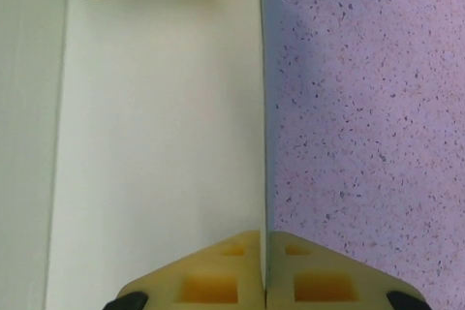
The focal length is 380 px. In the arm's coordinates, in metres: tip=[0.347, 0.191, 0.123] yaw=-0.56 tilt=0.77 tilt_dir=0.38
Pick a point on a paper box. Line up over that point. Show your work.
Paper box: pixel (152, 116)
Where the gripper would land: (212, 229)
Offset right in the image ≈ -0.015 m
Offset up in the image ≈ 0.038 m
Image right, in the arm's axes = (cos(yaw), sin(yaw)) = (cos(-0.56), sin(-0.56)) = (0.847, -0.531)
Image up, in the arm's axes = (-sin(yaw), cos(yaw)) = (0.531, 0.847)
Move = offset right × image right + offset up × image up = -0.015 × (0.847, -0.531) + 0.038 × (0.531, 0.847) = (0.007, 0.040) m
Target = tip + move = (0.347, 0.191) + (0.007, 0.040) = (0.354, 0.231) m
Length of the move = √(0.007² + 0.040²) = 0.041 m
Lined up before the move (within 0.02 m)? 0.041 ≥ 0.02, so no
